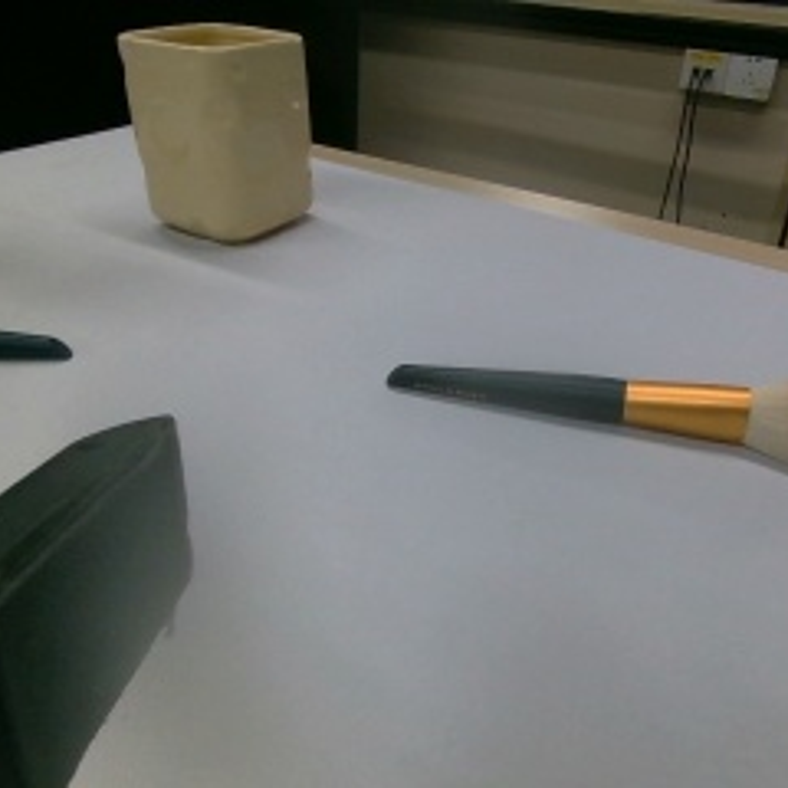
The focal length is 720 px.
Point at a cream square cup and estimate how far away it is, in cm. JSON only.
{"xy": [215, 73], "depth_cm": 36.8}
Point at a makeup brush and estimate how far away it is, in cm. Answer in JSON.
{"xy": [773, 418], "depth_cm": 26.2}
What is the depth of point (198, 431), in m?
0.271
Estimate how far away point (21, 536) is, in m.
0.061
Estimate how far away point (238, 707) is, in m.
0.176
